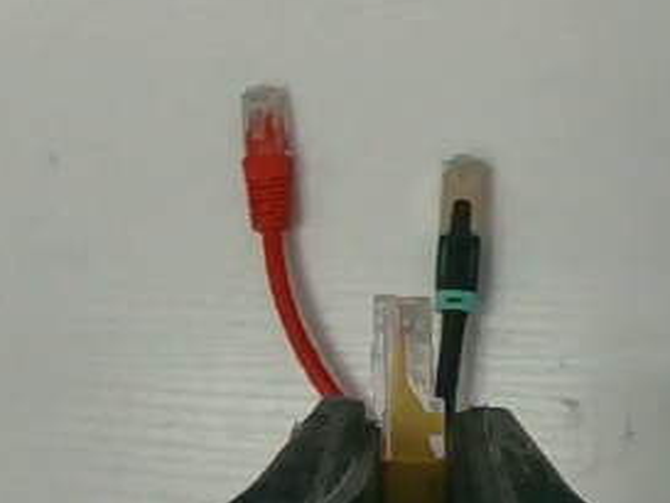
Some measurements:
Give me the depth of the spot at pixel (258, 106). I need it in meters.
0.323 m or so.
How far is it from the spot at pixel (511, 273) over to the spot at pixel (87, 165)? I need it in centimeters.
The distance is about 14.1 cm.
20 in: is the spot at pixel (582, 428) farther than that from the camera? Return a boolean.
False
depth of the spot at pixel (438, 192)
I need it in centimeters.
It's 30.8 cm away.
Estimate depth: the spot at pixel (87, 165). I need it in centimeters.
Around 34.7 cm.
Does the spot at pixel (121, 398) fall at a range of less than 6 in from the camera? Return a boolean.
False
